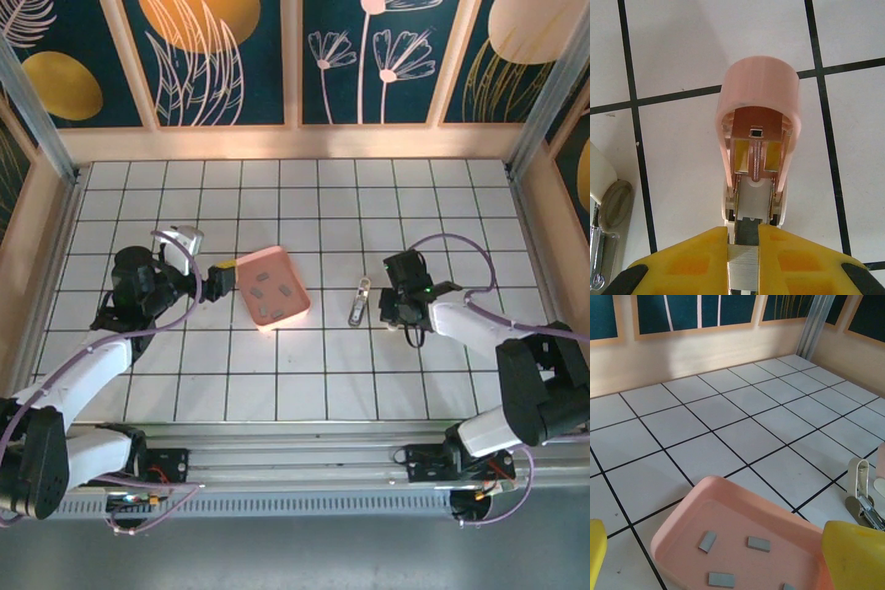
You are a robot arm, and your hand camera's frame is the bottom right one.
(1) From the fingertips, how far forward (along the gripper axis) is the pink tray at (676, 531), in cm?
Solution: About 14.6 centimeters.
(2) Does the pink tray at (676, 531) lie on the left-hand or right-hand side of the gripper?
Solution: Pretty sure it's left.
